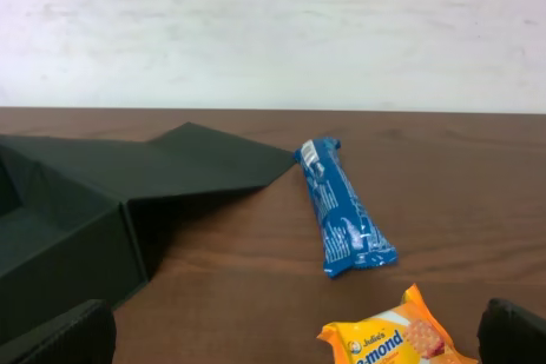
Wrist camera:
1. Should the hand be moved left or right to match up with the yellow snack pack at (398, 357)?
The answer is right.
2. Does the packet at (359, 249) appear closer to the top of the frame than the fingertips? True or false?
True.
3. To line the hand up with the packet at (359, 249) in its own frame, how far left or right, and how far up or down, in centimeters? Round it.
It's 5 cm right and 10 cm down.
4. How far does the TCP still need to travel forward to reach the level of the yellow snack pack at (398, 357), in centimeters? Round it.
10 cm more.
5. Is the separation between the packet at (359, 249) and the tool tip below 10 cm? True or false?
False
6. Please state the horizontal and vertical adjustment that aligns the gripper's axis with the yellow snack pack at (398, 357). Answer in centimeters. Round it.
Shift 6 cm right and 12 cm down.
